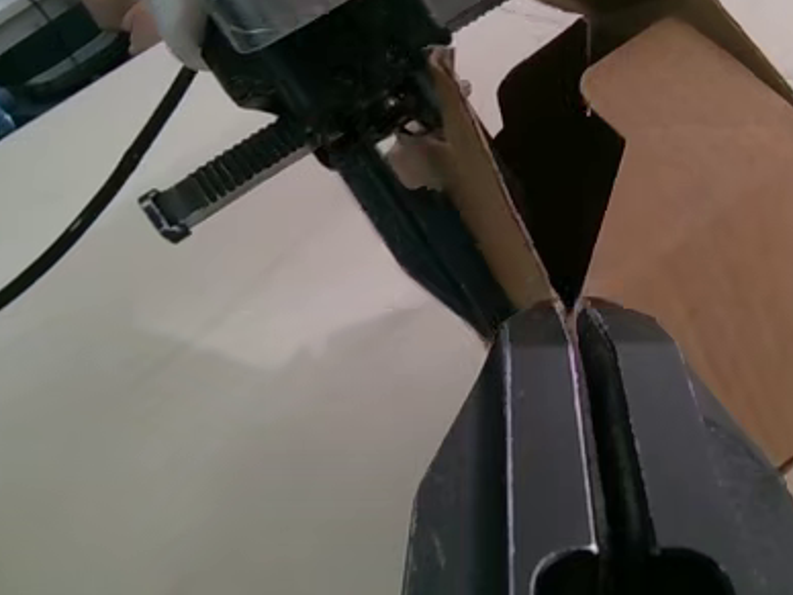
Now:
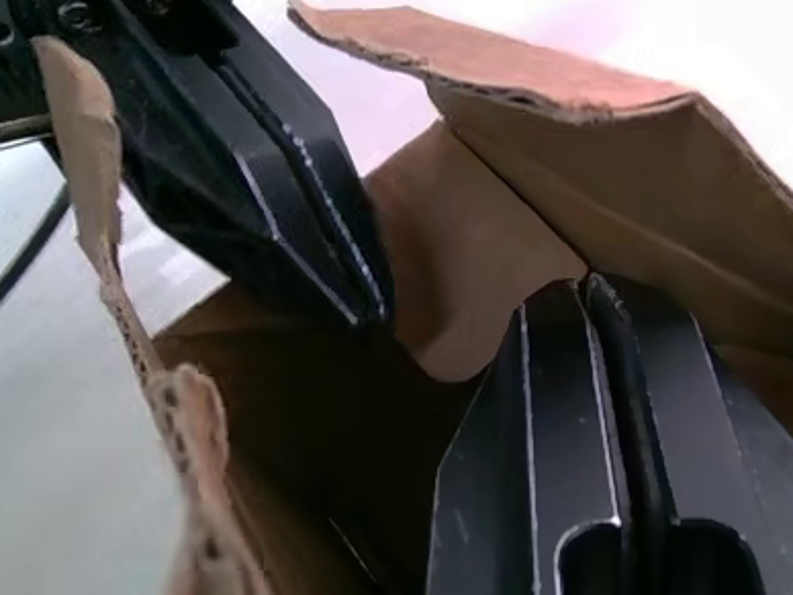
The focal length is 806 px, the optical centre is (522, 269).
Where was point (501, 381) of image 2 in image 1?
on the gripper
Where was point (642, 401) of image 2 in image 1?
on the gripper
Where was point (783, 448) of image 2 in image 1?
on the gripper
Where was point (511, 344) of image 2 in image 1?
on the gripper
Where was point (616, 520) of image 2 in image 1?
on the gripper
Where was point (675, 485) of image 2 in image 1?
on the gripper
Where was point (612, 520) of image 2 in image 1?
on the gripper
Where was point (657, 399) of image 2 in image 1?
on the gripper
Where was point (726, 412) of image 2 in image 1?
on the gripper
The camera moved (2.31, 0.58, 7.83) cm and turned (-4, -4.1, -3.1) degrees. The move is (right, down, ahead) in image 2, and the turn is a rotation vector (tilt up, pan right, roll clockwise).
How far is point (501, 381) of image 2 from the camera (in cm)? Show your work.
In image 1: it moves with the camera, so can't triangulate
Estimated depth ≈ 7.3 cm
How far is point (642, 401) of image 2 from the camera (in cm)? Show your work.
In image 1: it moves with the camera, so can't triangulate
Estimated depth ≈ 7.0 cm
